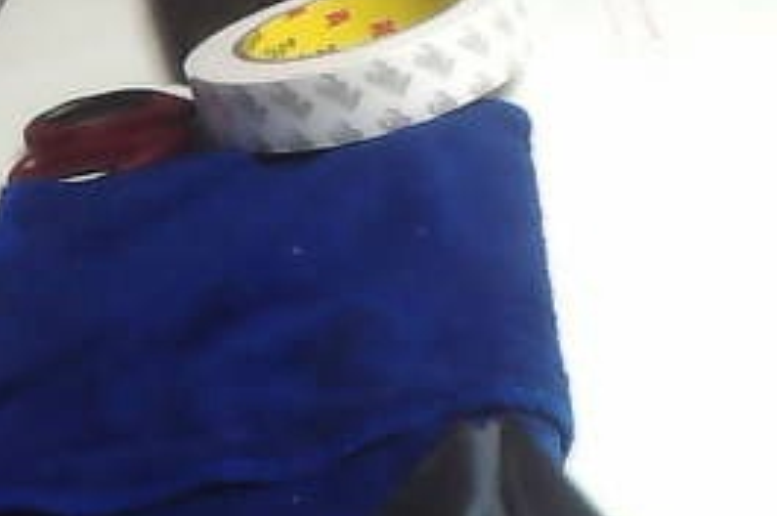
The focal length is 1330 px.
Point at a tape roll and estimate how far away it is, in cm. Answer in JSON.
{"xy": [362, 57], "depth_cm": 40.3}
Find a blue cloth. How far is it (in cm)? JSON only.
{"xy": [42, 496], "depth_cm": 29.7}
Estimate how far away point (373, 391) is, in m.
0.31
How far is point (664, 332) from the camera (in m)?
0.32
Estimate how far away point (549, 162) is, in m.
0.40
